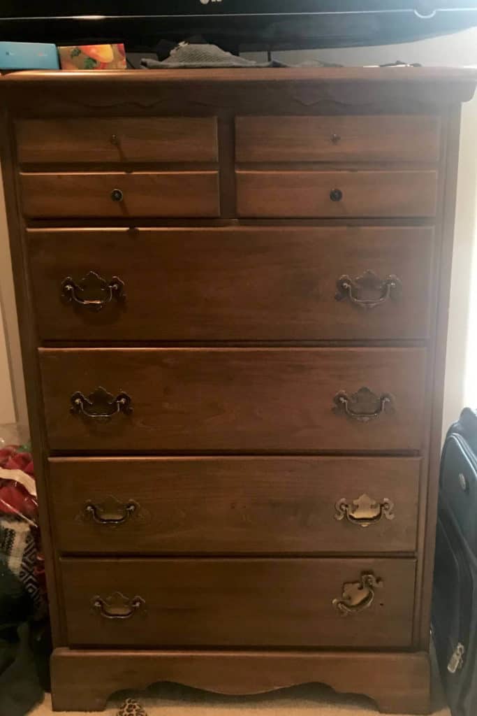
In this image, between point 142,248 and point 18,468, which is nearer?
point 142,248

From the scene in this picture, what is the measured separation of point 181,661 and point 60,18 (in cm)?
131

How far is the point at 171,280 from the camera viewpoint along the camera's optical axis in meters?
1.14

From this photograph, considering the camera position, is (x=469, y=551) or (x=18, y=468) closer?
(x=469, y=551)

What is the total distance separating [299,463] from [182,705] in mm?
604

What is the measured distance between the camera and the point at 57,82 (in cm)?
105

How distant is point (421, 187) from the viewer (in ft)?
3.61

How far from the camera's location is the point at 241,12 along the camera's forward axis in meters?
1.28

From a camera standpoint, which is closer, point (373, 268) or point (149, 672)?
point (373, 268)

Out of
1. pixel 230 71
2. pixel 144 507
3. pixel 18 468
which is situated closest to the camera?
pixel 230 71

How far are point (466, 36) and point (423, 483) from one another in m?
1.06

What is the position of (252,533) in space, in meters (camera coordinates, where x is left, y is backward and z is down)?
(-0.03, -1.26, 0.34)

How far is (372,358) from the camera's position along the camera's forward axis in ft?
3.83

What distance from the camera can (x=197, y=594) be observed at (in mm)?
1299

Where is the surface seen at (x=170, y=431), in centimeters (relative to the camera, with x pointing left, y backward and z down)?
(13, -122, 14)

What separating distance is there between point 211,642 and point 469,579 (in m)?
0.53

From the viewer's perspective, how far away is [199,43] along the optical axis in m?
1.29

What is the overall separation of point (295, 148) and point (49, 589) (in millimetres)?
960

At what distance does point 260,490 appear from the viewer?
1241mm

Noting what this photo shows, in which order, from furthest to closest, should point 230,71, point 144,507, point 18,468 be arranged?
1. point 18,468
2. point 144,507
3. point 230,71

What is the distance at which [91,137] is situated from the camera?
3.58 ft

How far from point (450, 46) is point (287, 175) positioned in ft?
2.46

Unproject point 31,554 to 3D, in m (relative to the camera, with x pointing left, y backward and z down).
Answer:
(0.46, -1.47, 0.44)
